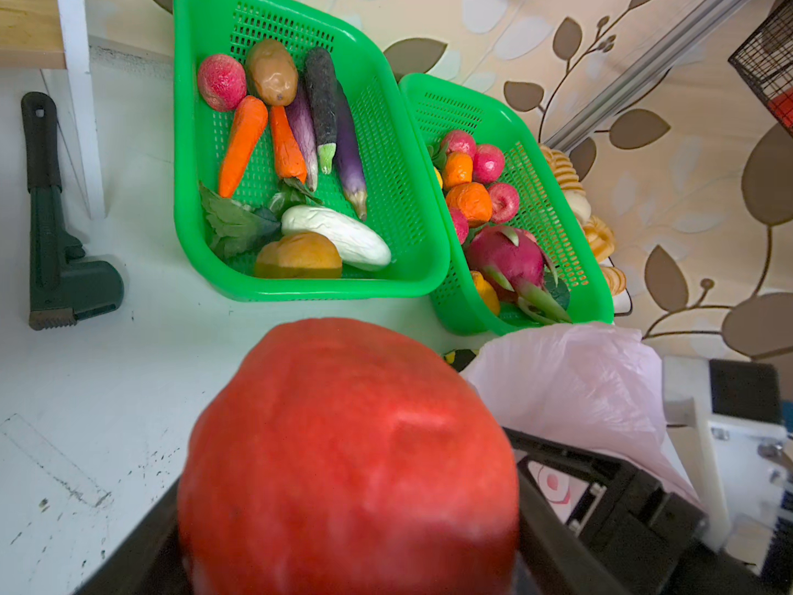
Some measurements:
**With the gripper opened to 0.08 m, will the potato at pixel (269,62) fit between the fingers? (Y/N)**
Y.

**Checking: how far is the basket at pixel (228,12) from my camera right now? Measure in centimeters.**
43.2 cm.

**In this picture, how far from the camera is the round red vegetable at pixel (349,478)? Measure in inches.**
2.3 in.

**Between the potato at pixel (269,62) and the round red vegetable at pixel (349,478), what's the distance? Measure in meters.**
0.461 m.

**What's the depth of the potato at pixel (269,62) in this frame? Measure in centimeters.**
42.9 cm.

